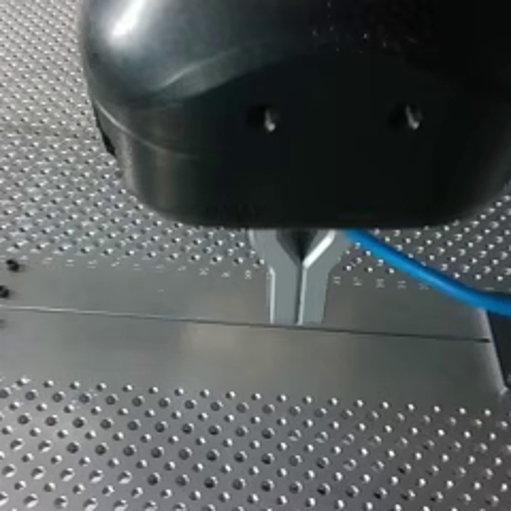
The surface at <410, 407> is 0 centimetres above the work surface.
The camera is 44 centimetres above the work surface.
